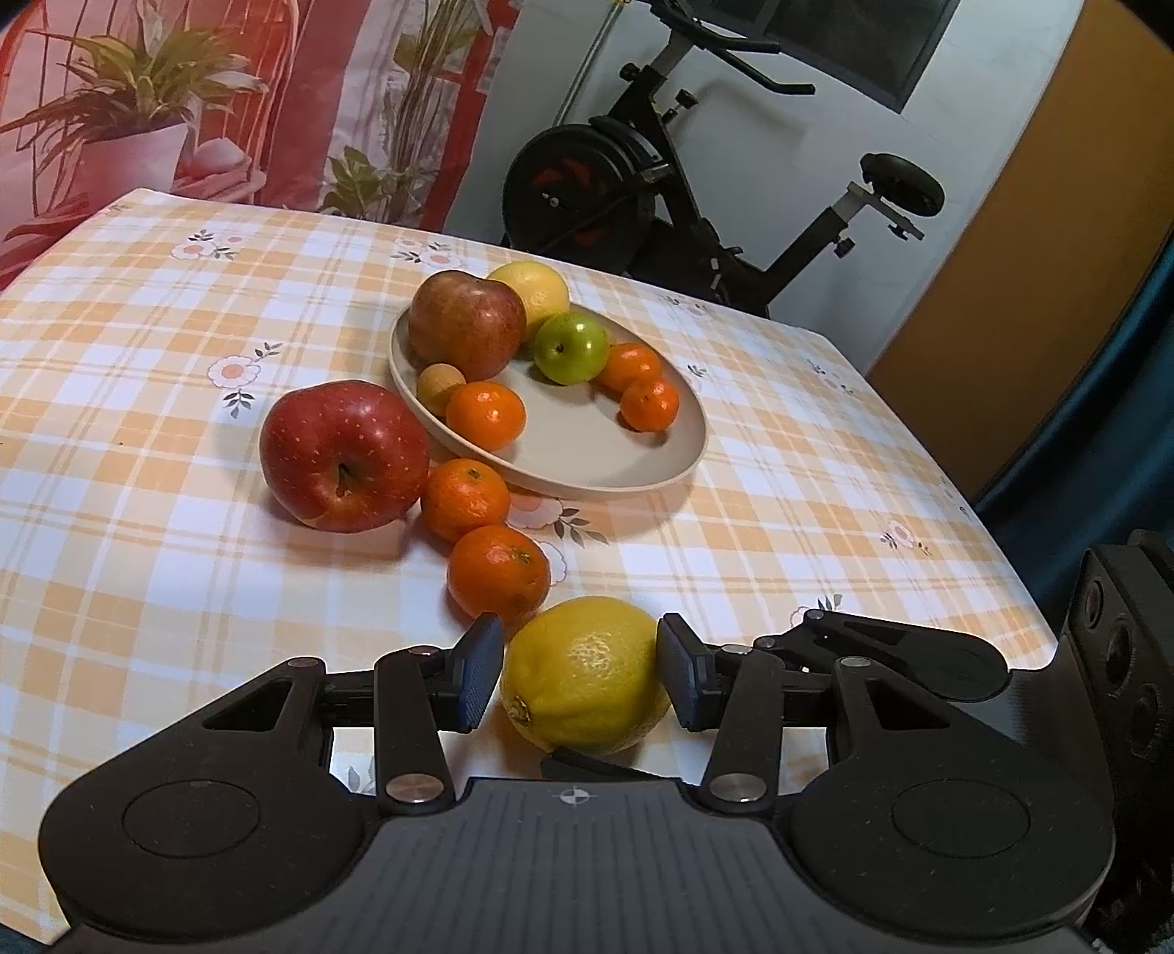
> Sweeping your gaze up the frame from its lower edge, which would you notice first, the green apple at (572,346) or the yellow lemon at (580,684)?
The yellow lemon.
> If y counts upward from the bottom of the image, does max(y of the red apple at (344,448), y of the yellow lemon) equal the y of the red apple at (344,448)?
Yes.
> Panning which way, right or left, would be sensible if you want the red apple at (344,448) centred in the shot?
Left.
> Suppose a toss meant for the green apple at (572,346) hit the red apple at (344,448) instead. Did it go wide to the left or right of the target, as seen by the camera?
Left.
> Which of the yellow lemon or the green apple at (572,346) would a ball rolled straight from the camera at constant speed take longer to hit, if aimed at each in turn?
The green apple.
